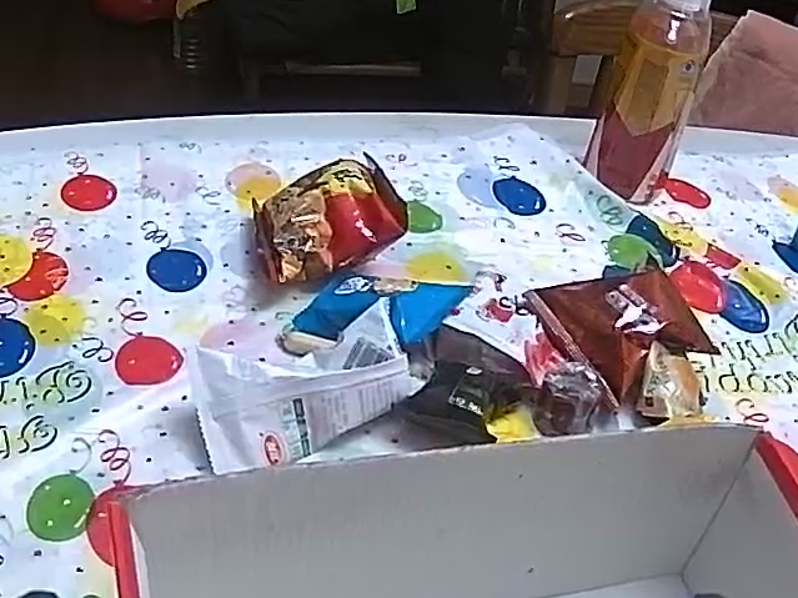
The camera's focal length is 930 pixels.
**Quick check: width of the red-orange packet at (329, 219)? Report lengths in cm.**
6.7

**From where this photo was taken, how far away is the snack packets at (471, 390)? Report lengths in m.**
0.496

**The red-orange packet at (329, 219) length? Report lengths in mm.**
95

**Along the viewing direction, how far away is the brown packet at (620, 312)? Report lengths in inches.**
21.1

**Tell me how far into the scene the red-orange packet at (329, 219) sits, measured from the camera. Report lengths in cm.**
56.5

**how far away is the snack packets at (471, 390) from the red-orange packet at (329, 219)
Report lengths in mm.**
149

